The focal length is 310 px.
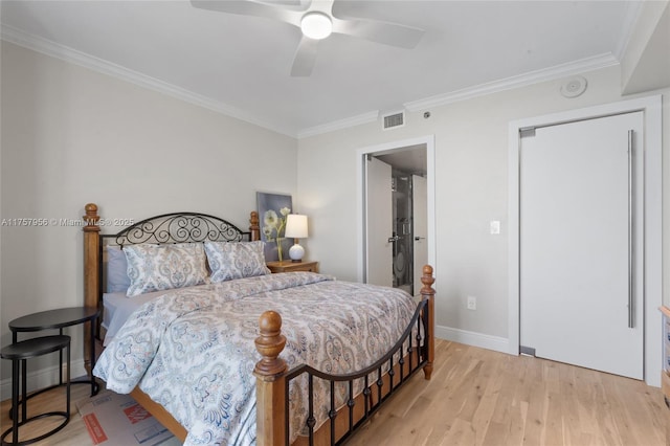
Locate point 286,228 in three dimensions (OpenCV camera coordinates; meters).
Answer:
(-0.61, 0.07, 3.88)

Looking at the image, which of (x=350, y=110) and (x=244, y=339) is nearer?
(x=244, y=339)

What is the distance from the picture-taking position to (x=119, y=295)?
2262 millimetres

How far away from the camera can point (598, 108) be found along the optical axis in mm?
2441

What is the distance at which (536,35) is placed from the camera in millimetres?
2166

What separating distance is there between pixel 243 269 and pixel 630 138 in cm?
330

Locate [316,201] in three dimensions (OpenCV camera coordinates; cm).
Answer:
(-25, -29, 419)

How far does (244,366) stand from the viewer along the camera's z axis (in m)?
1.21

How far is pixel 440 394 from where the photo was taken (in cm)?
214

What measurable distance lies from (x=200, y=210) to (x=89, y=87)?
4.37 feet

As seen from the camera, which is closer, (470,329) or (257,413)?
(257,413)

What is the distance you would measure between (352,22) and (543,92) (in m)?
1.98

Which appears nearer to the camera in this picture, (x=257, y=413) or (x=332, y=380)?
(x=257, y=413)

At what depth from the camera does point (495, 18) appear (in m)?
1.99

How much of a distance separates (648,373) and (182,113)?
4.47 meters

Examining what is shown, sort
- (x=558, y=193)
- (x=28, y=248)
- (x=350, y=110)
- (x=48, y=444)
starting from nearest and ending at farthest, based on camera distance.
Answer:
(x=48, y=444) → (x=28, y=248) → (x=558, y=193) → (x=350, y=110)

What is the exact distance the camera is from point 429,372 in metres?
2.32

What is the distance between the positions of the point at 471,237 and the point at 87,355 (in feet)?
11.3

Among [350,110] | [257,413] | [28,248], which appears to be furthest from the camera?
[350,110]

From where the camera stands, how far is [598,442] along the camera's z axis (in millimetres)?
1658

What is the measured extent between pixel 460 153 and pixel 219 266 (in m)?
2.56

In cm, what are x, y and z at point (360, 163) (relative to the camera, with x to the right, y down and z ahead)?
(32, -73, 379)

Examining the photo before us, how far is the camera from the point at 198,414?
4.08ft
